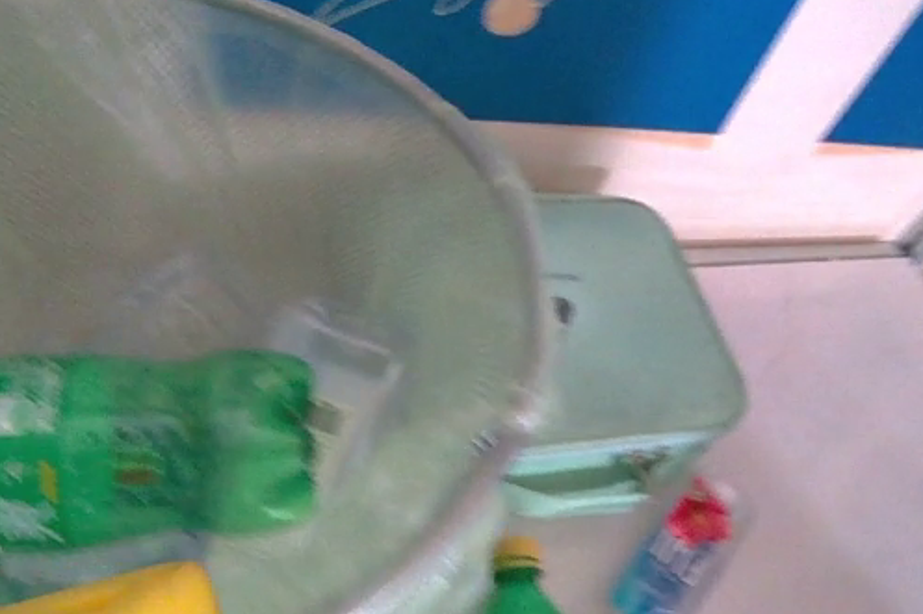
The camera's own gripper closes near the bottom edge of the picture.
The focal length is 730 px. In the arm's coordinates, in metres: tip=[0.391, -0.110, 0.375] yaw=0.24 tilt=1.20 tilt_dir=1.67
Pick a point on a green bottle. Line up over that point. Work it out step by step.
Green bottle: pixel (149, 449)
Spot straight below the gripper: below the image
Error right in the image ≈ -0.088 m
Error up in the image ≈ 0.075 m
Image right, in the arm's axes = (cos(yaw), sin(yaw)) = (cos(0.24), sin(0.24)) = (0.971, 0.238)
Image up, in the arm's axes = (-sin(yaw), cos(yaw)) = (-0.238, 0.971)
Move = error right · image right + error up · image up = -0.088 · (0.971, 0.238) + 0.075 · (-0.238, 0.971) = (-0.103, 0.052) m
Target = tip + move = (0.391, -0.110) + (-0.103, 0.052) = (0.288, -0.058) m
Distance to move = √((-0.103)² + 0.052²) = 0.115 m
Lined up to begin with (within 0.02 m)? 0.115 ≥ 0.02, so no
